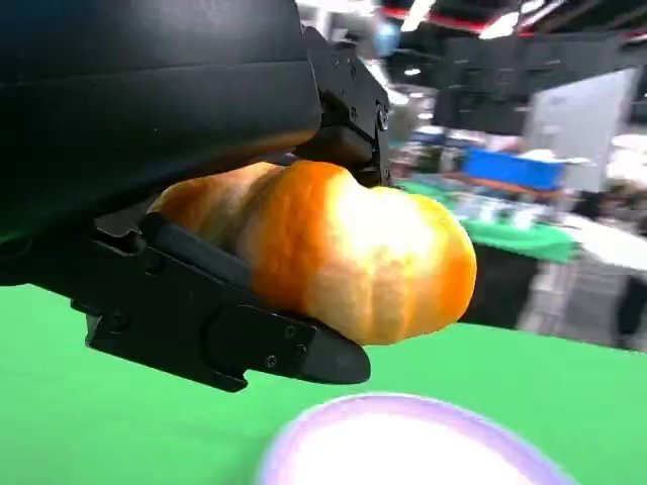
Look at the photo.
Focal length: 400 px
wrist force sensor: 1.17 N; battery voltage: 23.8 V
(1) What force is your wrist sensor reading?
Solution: The wrist force sensor reads 1.17 N.
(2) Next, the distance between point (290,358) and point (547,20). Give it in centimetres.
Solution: 460.1
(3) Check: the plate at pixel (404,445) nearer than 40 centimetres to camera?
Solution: Yes.
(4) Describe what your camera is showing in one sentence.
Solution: A black gripper holds a golden-brown, bread-like item above a green surface with a pale, purple-rimmed plate on it, and a cluttered, blurry indoor space lies behind.
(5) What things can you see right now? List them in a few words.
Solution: Bread-like item, black gripper, plate, green tabletop, blue bin
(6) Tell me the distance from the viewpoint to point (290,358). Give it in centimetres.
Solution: 10.2
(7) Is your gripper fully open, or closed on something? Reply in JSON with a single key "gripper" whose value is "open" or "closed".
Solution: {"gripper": "closed"}
